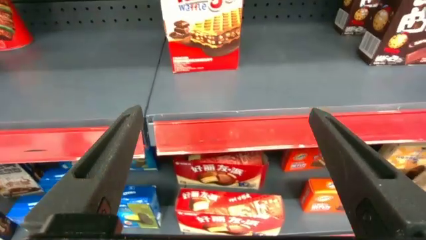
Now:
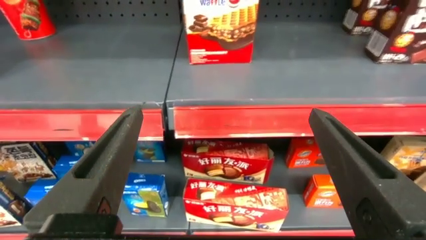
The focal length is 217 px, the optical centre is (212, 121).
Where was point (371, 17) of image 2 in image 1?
[362, 16]
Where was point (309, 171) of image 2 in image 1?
[306, 173]
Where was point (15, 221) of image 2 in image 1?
out of view
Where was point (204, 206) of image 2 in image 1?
[197, 217]
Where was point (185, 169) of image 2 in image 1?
[178, 177]
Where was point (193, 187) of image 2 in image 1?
[185, 197]
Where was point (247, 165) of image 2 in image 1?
[241, 171]
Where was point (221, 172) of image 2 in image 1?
[215, 179]
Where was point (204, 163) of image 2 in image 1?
[197, 170]
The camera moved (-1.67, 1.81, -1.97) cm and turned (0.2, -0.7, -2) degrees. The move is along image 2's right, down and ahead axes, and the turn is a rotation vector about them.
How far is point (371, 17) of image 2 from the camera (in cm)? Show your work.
In image 1: (362, 16)
Lens distortion: small
Without the rotation = (362, 16) rotated by (-0.2, 0.7, 2) degrees = (369, 21)
Disparity in y = 21 - 17 = 4 px, too small to triangulate
Estimated depth: about 42.0 cm
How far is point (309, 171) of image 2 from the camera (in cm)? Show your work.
In image 1: (306, 173)
Lens distortion: small
Without the rotation = (306, 173) rotated by (-0.2, 0.7, 2) degrees = (307, 177)
Disparity in y = 177 - 171 = 6 px, too small to triangulate
Estimated depth: about 68.2 cm
